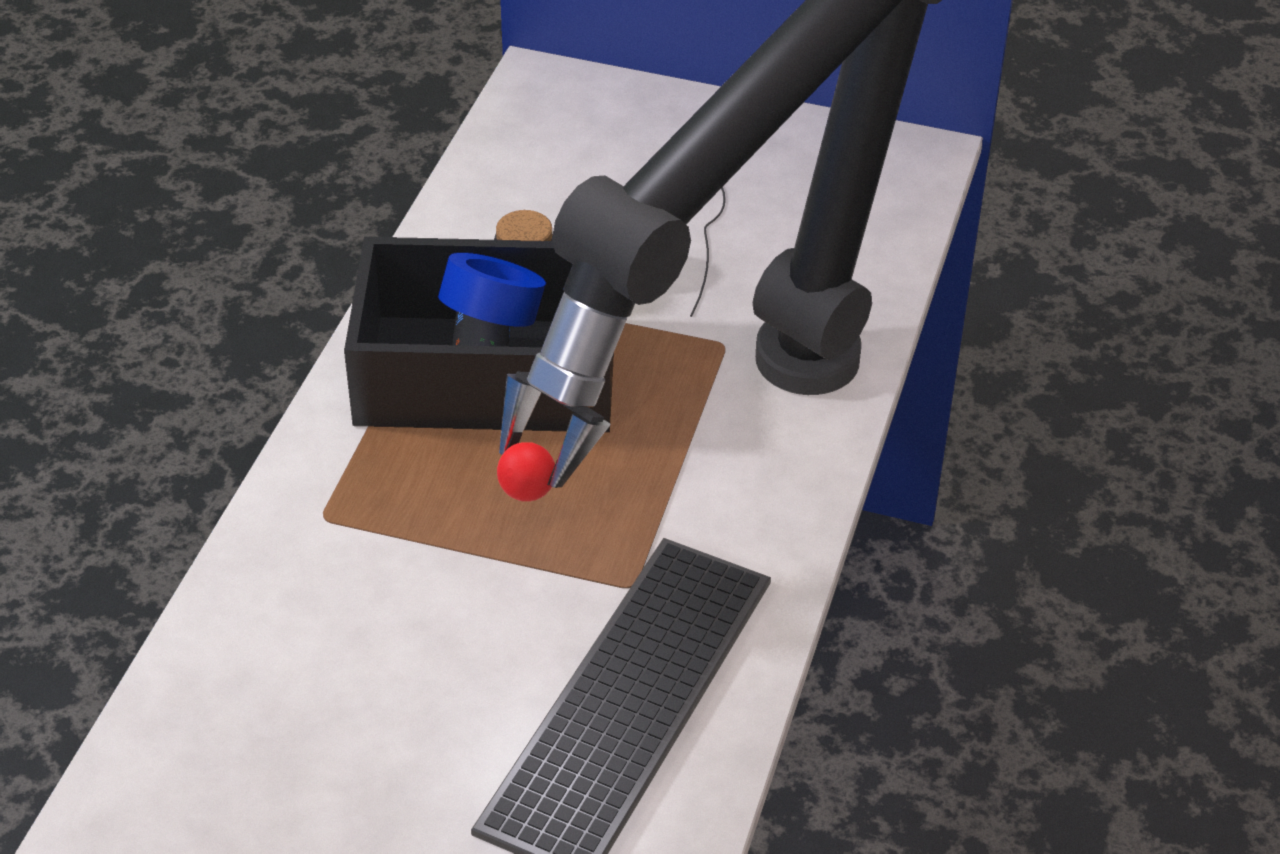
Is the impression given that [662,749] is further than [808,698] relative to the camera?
No

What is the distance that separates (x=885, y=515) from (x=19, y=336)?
4.978ft

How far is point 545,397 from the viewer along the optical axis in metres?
2.552

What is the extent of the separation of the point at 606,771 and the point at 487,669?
19.2cm

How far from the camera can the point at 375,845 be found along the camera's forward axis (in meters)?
2.183

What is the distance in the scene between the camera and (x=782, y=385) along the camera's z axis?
263.7 cm

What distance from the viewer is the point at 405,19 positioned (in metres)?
4.522

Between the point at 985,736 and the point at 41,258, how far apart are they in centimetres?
189.4

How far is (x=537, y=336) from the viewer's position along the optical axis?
270.1 cm

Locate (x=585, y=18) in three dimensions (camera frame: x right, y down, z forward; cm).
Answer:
(-7.5, -56.3, 306.8)

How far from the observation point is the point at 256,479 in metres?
2.534

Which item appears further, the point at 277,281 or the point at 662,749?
the point at 277,281

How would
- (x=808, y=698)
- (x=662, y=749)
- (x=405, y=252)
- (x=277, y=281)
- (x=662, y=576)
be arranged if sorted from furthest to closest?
1. (x=277, y=281)
2. (x=808, y=698)
3. (x=405, y=252)
4. (x=662, y=576)
5. (x=662, y=749)

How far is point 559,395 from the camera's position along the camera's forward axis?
2267 millimetres

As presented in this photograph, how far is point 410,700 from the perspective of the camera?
2.311 m

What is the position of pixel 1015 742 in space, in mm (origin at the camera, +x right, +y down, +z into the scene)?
(546, 459, 3238)

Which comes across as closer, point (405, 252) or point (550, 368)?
point (550, 368)

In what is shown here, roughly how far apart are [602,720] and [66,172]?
2.285 metres

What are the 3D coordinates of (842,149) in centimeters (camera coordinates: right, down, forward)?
(22.5, -30.8, 247.2)

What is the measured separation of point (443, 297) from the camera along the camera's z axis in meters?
2.570

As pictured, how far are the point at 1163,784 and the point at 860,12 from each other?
54.59 inches

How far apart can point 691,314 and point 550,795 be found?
0.747 meters

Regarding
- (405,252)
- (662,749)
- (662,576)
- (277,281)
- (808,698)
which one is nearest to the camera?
(662,749)
